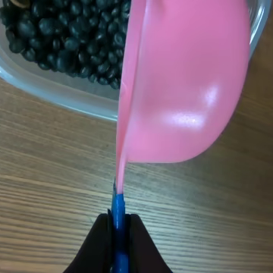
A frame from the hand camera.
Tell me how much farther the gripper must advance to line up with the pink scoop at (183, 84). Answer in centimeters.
Only counting the approach direction, the pink scoop at (183, 84) is forward of the fingertip plane by 1.3 cm.

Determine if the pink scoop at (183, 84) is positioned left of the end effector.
No.

